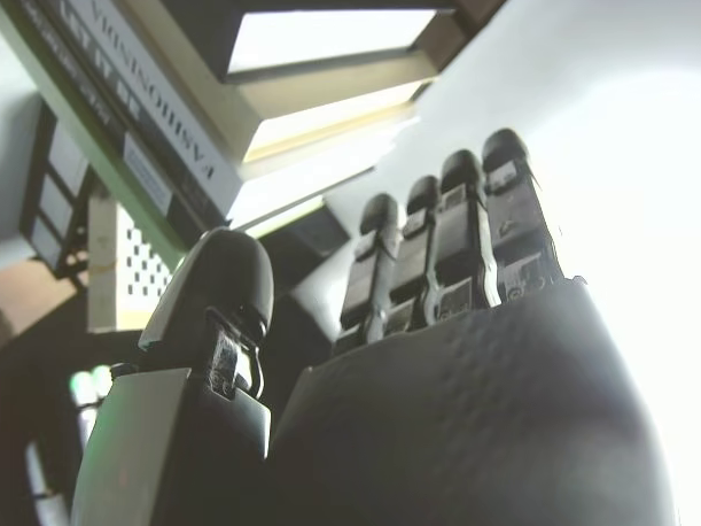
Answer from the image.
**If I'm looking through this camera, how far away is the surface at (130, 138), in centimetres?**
Roughly 24.5 cm.

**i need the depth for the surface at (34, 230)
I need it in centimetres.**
Roughly 50.2 cm.

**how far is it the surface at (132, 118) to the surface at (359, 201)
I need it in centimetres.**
Roughly 32.6 cm.

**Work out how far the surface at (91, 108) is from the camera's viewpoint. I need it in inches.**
Roughly 10.3 in.

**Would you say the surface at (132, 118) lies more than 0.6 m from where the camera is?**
No.

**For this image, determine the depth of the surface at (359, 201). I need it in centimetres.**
Roughly 53.2 cm.

